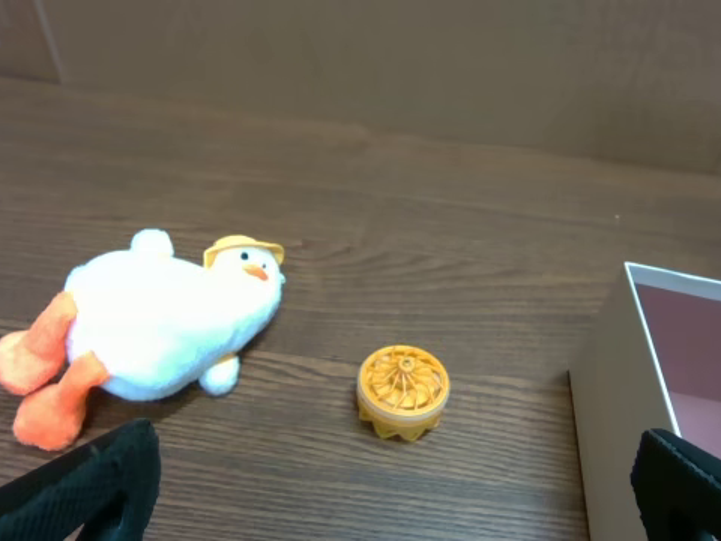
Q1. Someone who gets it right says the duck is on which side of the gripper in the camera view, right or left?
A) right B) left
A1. B

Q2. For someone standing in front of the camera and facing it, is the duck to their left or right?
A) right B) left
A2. A

